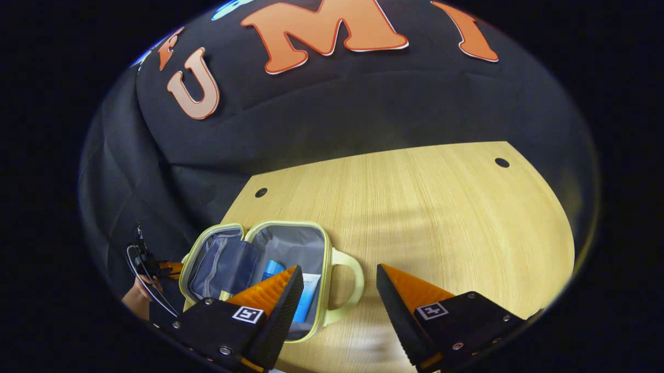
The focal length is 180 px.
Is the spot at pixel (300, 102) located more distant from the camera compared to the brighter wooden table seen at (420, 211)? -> Yes
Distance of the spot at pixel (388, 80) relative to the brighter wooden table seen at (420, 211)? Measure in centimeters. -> 35.8
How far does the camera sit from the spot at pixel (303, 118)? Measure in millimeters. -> 457
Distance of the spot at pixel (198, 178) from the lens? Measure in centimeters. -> 64.4
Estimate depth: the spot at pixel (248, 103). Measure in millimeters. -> 415
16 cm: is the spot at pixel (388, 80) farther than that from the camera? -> Yes
